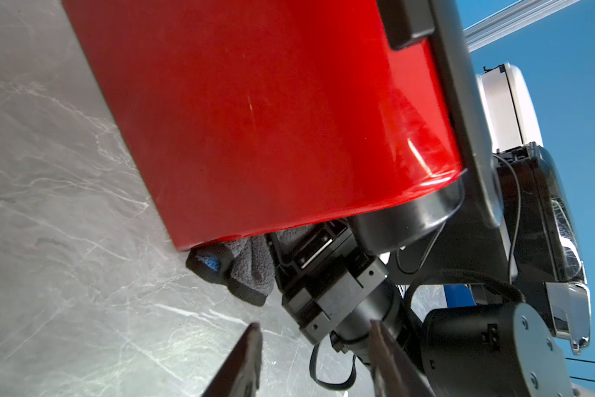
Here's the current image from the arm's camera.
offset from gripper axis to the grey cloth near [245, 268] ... 4.9 centimetres to the left / 3.7 centimetres down
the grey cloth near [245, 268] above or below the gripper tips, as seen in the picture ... above
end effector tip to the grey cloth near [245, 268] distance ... 9.4 centimetres
